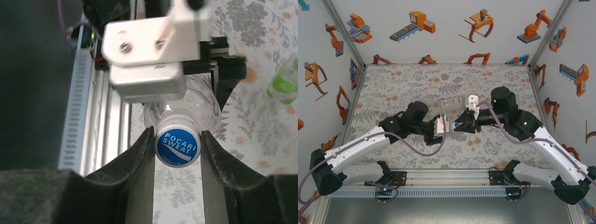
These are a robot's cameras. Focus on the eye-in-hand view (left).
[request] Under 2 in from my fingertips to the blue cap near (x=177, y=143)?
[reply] yes
